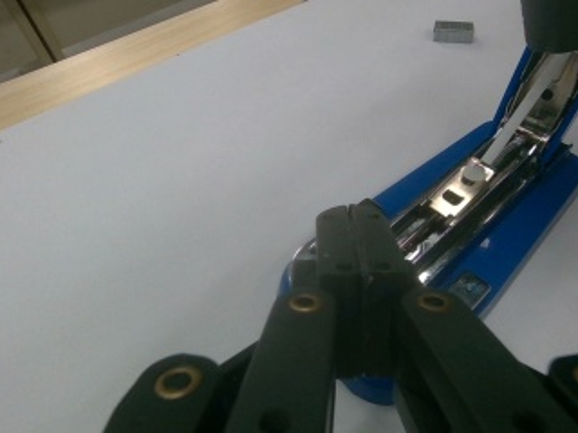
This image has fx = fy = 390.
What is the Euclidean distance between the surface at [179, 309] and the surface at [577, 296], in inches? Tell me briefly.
Roughly 5.5 in in a straight line.
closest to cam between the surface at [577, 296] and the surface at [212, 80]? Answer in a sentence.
It looks like the surface at [577, 296] is nearer.
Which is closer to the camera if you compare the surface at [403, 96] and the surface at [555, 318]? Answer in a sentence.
The surface at [555, 318] is closest.
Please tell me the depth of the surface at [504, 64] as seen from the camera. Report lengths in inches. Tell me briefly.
Looks like 8.8 in.
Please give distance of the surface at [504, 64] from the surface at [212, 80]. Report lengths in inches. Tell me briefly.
Straight line: 6.8 in.
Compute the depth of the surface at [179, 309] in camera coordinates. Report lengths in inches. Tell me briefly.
About 5.6 in.
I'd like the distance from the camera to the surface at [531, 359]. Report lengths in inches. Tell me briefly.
Approximately 4.7 in.
